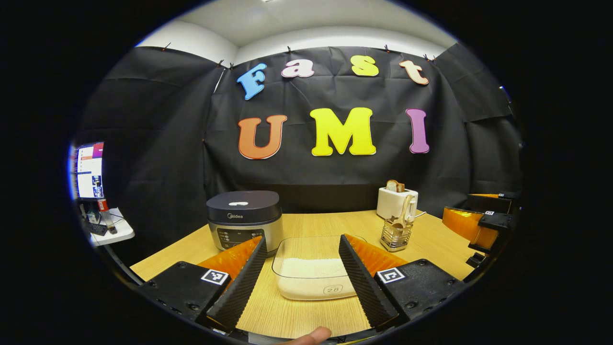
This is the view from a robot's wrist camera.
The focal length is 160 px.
Question: Less than 140 millimetres between the lens and the rice cooker at pixel (244, 221)?
Answer: No

Question: The spot at (186, 180) is how far from the camera in mm?
Answer: 720 millimetres

Question: Tell me the distance from the camera to the white toaster at pixel (397, 201). Give it in mm.
Answer: 536 millimetres

Question: Say whether the spot at (229, 243) is located less than 200 millimetres from the camera that shot this.
Answer: No

